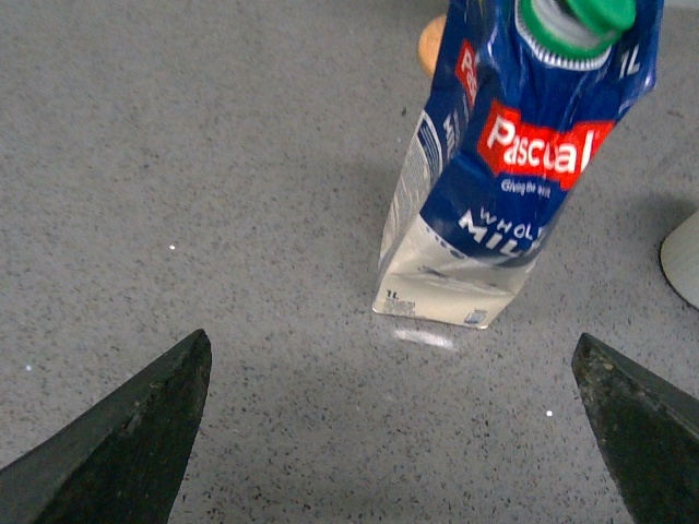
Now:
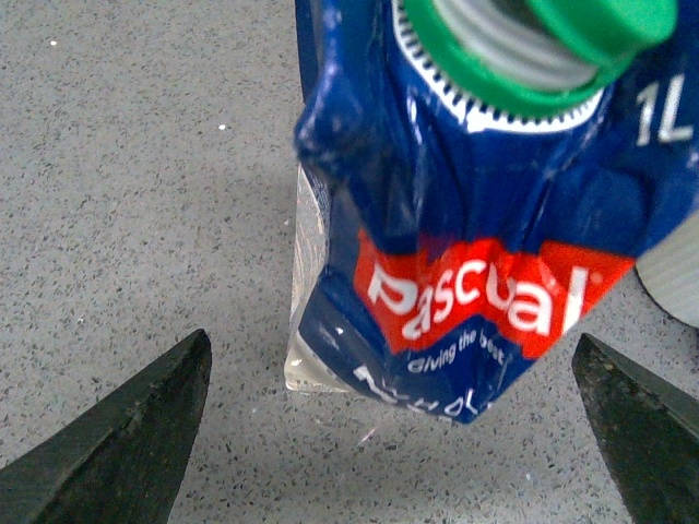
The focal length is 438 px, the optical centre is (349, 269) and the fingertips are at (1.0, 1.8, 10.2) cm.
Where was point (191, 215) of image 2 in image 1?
[309, 184]
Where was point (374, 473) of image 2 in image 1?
[434, 380]
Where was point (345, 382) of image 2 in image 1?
[447, 246]
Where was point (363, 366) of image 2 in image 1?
[467, 212]
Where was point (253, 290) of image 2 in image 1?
[352, 241]
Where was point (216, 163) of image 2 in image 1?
[330, 150]
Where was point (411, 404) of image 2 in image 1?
[495, 228]
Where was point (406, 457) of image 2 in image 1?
[461, 373]
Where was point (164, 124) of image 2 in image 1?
[292, 120]
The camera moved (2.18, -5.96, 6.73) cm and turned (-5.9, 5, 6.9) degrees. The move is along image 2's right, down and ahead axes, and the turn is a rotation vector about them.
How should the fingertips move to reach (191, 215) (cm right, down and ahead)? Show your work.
Match in image 1: (309, 184)
Lens distortion: small
Corrected for the turn = (309, 184) rotated by (5.9, -5, -6.9) degrees = (255, 143)
Shift in y = 143 - 215 = -72 px
Pixels from centre = 143 - 269 = -126 px
Depth = (focal length * move down - pixels from centre * move ahead) / shift = (438 * (-5.96) - (-126) * 6.73) / (-72) = (-2610.48 - (-847.98)) / (-72) = -1762.5 / (-72) = 24.5 cm
Right of the camera = (x - centre x) * depth / focal length = (191 - 349) * 24.5 / 438 = -8.8 cm
Down from the camera = (y - centre y) * depth / focal length = (215 - 269) * 24.5 / 438 = -3.0 cm
From the fingertips = (right, down, depth) - fingertips = (-8.8, -3.0, 24.5) - (1.0, 1.8, 10.2) = (-9.8, -4.8, 14.3) cm
Would closing now pinch that exact spot? no
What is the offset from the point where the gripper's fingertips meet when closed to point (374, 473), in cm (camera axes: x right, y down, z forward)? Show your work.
Match in image 1: (434, 380)
Lens distortion: small
Corrected for the turn = (434, 380) rotated by (5.9, -5, -6.9) degrees = (403, 324)
Shift in y = 324 - 473 = -149 px
Pixels from centre = 324 - 269 = 55 px
Depth = (focal length * move down - pixels from centre * move ahead) / shift = (438 * (-5.96) - 55 * 6.73) / (-149) = (-2610.48 - 370.15) / (-149) = -2980.63 / (-149) = 20.0 cm
Right of the camera = (x - centre x) * depth / focal length = (374 - 349) * 20.0 / 438 = 1.1 cm
Down from the camera = (y - centre y) * depth / focal length = (473 - 269) * 20.0 / 438 = 9.3 cm
From the fingertips = (right, down, depth) - fingertips = (1.1, 9.3, 20.0) - (1.0, 1.8, 10.2) = (0.1, 7.5, 9.8) cm
Would closing now pinch that exact spot? no
